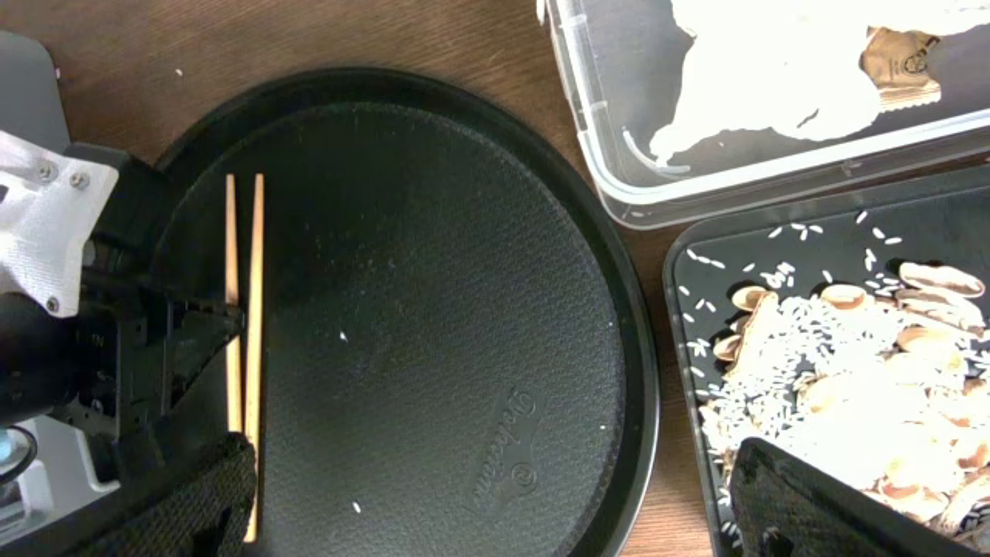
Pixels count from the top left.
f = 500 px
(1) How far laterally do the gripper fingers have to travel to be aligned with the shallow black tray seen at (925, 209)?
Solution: 0.20 meters right
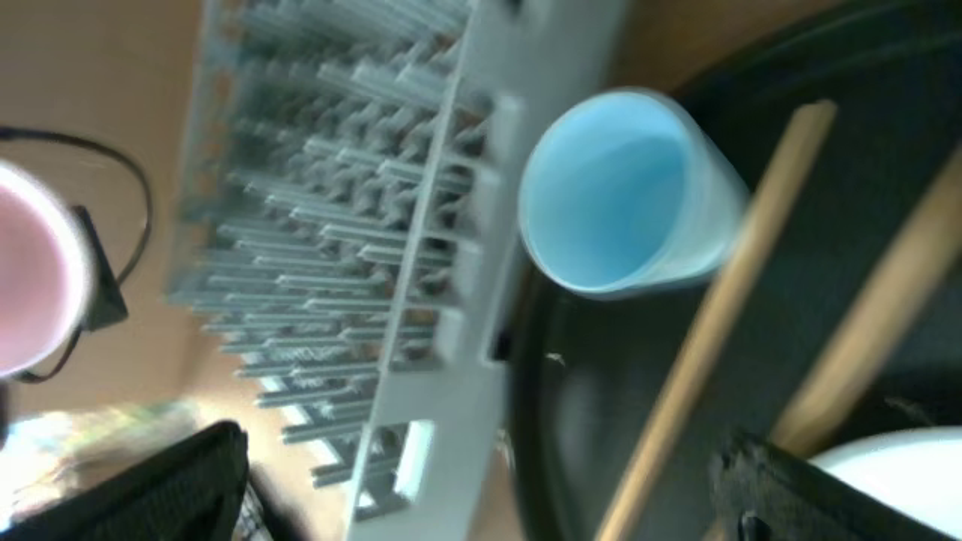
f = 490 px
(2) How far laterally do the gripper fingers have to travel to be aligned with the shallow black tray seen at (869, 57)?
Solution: 0.16 meters right
